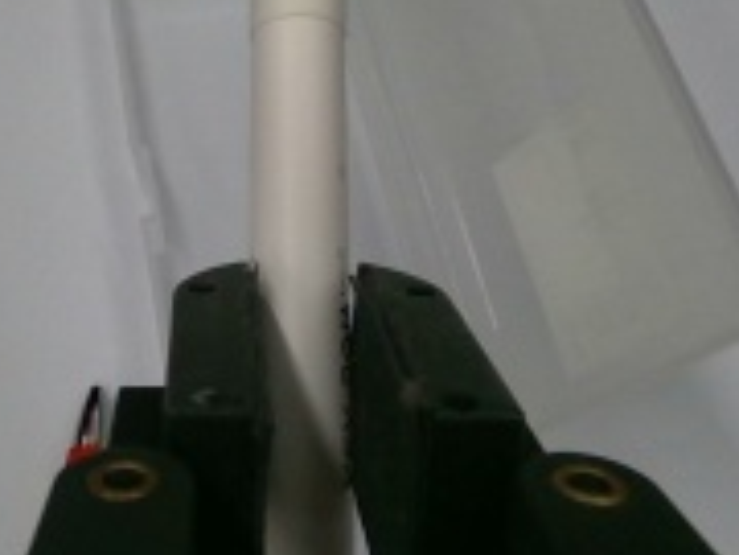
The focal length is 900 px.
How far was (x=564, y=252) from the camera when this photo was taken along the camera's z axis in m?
0.202

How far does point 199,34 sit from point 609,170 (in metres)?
0.139

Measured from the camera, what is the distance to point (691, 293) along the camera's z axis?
6.82 inches

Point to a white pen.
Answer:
[297,88]

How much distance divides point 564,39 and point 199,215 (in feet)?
0.342

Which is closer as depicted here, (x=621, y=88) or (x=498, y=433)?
(x=498, y=433)

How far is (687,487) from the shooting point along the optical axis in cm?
23.2

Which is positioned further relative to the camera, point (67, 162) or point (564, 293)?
point (67, 162)

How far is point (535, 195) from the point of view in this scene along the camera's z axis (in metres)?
0.209

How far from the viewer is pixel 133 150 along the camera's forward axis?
24.9cm

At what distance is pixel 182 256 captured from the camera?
0.239 meters

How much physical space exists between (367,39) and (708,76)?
10.3cm

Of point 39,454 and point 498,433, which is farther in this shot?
point 39,454

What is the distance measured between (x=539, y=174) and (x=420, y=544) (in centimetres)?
14.8

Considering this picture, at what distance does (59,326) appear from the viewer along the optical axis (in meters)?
0.225

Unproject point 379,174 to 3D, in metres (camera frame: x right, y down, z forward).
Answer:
(0.002, -0.029, 0.258)

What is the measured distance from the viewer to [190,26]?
0.895ft

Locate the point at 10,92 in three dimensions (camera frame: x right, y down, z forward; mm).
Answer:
(-107, -56, 254)
